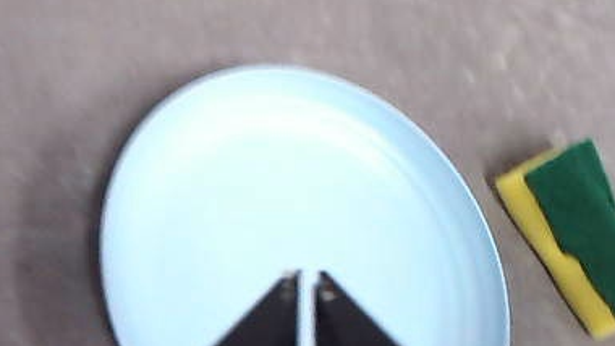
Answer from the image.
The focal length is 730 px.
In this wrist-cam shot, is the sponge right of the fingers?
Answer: yes
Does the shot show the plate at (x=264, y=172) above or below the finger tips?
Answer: above
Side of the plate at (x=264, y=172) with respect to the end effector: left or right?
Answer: left
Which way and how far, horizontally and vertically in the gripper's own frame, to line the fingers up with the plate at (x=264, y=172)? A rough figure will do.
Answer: left: 21 millimeters, down: 64 millimeters
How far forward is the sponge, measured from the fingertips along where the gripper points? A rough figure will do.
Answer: 246 millimeters
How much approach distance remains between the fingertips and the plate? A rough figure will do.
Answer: 216 millimeters
